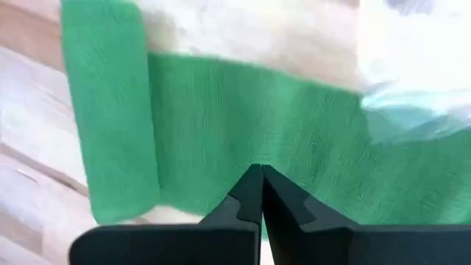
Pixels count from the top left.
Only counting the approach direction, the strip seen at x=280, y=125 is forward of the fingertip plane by 2.2 cm.
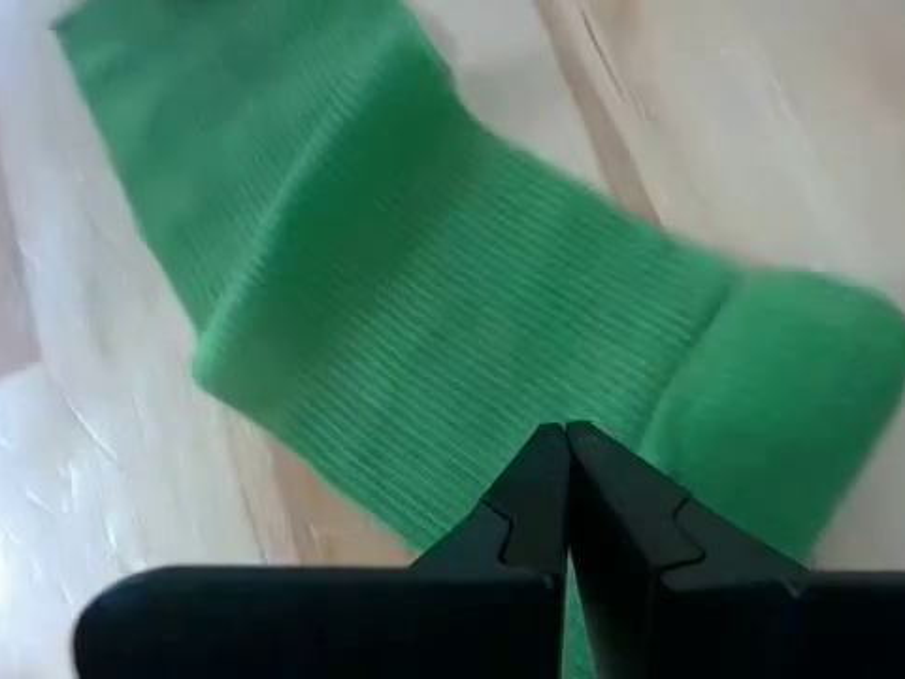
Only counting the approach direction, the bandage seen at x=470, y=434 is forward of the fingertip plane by 3.9 cm.
